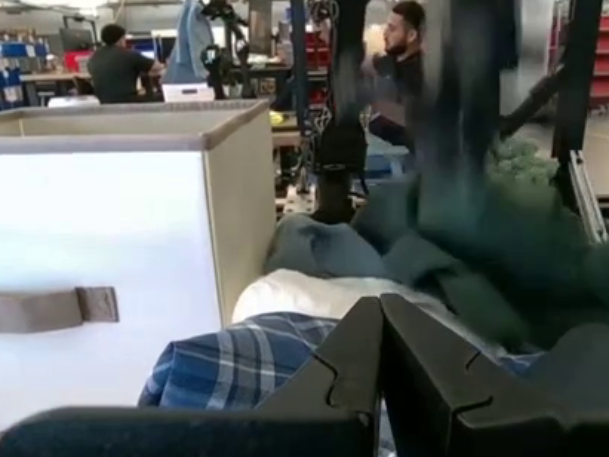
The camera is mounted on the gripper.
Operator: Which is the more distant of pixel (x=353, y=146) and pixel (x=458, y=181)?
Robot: pixel (x=353, y=146)
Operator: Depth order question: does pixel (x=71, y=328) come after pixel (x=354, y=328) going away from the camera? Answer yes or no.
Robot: yes
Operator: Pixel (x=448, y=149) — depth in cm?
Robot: 32.5 centimeters
